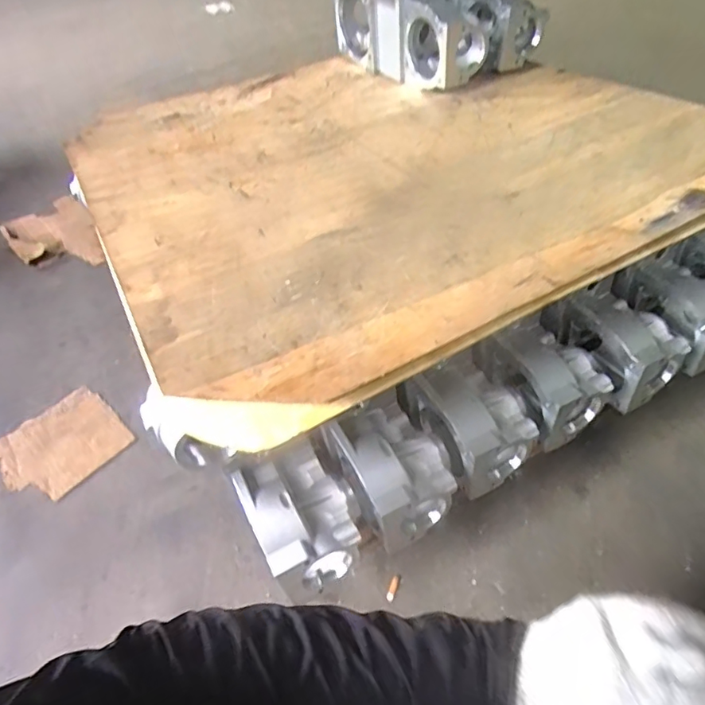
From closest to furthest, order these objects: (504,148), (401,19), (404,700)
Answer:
(404,700) < (504,148) < (401,19)

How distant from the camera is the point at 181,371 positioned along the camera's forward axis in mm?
706

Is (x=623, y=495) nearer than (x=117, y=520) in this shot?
Yes

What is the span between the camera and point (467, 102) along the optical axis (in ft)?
3.741

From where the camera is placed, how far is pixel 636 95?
3.521 ft

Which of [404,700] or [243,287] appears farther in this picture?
[243,287]

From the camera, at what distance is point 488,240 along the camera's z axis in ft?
2.670

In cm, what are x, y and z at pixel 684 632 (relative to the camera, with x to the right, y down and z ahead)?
(18.1, 15.2, 29.2)

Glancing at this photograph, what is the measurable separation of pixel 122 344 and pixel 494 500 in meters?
1.099

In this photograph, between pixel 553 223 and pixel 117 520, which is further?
pixel 117 520

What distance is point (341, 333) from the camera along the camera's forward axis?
2.334 feet

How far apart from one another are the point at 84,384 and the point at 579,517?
125.3 cm

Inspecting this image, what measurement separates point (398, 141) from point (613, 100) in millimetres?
436

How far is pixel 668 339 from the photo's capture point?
0.938 metres

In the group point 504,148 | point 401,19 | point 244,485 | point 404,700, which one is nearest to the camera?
point 404,700

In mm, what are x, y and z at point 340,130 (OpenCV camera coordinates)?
(-25, -473, 1144)

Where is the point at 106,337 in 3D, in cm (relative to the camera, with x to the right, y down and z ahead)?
(-74.2, -4.4, 161.4)

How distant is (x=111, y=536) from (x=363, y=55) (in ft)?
4.312

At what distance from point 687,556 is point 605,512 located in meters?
0.142

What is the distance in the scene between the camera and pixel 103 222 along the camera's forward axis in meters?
0.997

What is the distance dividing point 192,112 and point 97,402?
0.771 m

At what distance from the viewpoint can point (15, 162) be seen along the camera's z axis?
7.685 feet

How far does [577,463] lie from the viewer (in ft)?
3.550
